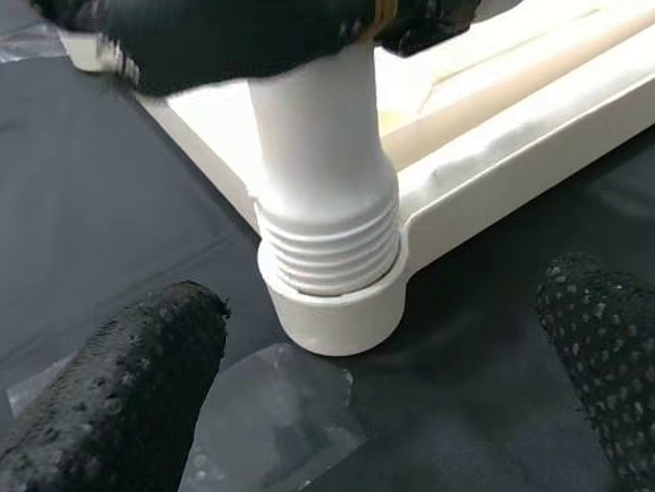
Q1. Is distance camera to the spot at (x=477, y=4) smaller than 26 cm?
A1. yes

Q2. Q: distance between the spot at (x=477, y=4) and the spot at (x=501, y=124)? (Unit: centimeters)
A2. around 11.1 cm

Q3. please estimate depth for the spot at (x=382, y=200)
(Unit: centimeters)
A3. around 17.5 cm

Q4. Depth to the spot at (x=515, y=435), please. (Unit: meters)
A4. around 0.204 m

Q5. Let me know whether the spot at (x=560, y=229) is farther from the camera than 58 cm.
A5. no

